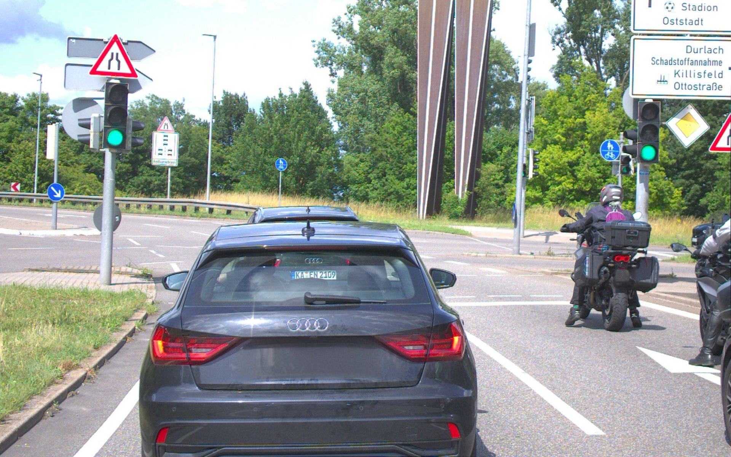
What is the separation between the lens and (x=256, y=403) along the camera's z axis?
6.03 meters

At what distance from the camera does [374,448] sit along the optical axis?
613cm

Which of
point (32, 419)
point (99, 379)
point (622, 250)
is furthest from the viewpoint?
point (622, 250)

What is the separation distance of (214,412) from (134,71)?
16.6 metres

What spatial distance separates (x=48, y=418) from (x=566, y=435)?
11.7 ft

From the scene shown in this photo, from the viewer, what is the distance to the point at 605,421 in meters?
9.08

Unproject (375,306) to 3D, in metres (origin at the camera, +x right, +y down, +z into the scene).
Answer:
(0.06, 0.39, 6.26)

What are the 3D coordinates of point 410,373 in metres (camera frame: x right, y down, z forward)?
(0.23, 0.71, 6.21)

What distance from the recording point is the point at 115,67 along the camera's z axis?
22.2m

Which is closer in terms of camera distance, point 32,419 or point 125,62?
point 32,419

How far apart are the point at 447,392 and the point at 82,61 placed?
16956 mm

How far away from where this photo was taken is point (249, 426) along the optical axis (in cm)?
615

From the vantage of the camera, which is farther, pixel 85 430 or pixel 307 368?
pixel 85 430

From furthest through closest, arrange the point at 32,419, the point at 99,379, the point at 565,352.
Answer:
the point at 565,352, the point at 99,379, the point at 32,419

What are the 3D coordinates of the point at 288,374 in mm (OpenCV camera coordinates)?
(-352, 709, 6187)

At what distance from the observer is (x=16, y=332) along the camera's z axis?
13426 mm

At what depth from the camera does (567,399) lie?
33.2 feet

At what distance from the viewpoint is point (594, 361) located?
12537 mm

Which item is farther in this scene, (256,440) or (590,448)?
(590,448)

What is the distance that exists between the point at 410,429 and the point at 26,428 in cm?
332

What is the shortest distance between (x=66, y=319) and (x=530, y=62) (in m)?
30.6

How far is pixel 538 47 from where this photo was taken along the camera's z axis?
35072mm

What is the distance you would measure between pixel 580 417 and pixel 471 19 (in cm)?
5615
